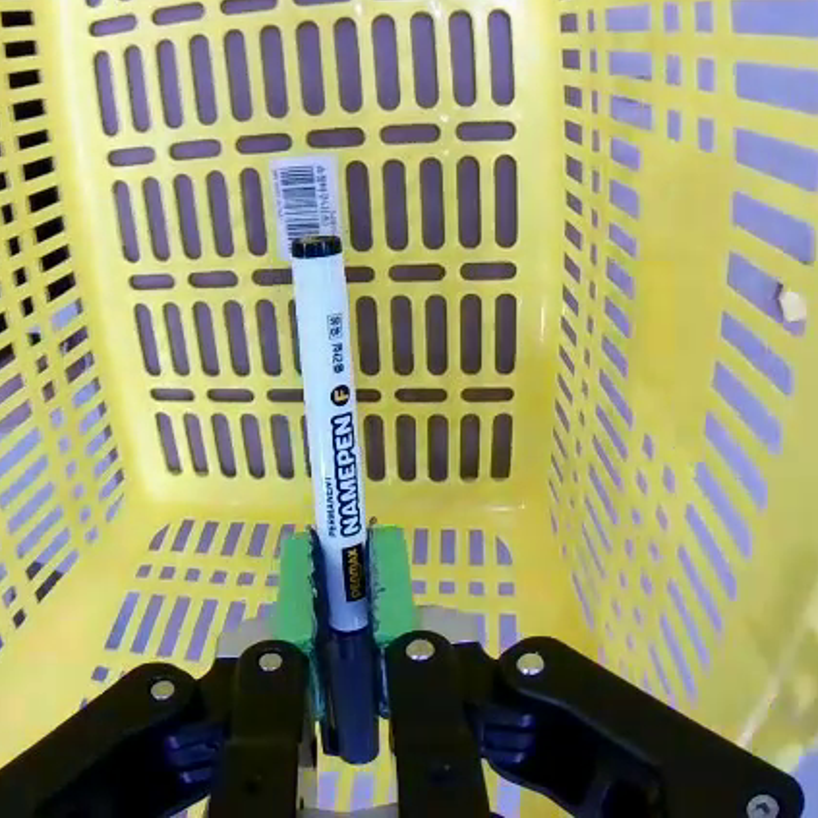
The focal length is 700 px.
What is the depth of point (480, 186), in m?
0.26
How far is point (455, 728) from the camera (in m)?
0.09
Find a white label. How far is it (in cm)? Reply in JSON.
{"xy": [306, 180], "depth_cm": 26.5}
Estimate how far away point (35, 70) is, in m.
0.25
